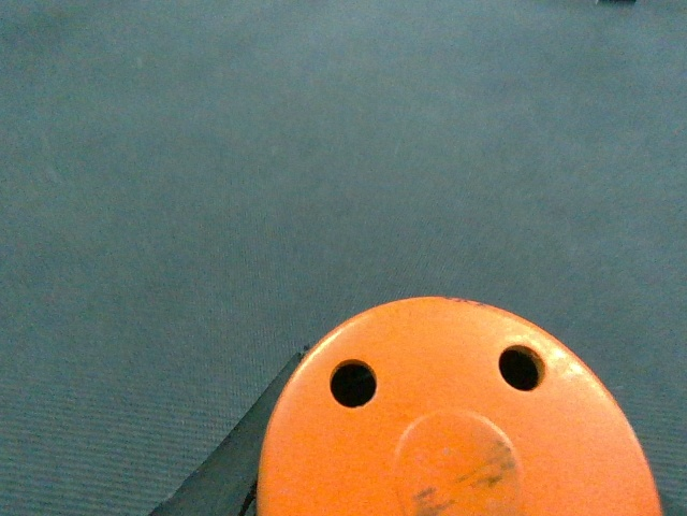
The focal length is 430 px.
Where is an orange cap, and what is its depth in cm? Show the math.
Position in the image: (435, 405)
Edges: (276, 406), (618, 406)
Span in pixels = 618 - 276 = 342 px
True span ≈ 5.3 cm
Distance = focal length × true span / span in pixels = 430 × 5.3 / 342 = 6.7 cm
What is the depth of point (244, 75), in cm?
40.9
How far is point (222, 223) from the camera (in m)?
0.27
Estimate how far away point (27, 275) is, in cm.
24.2
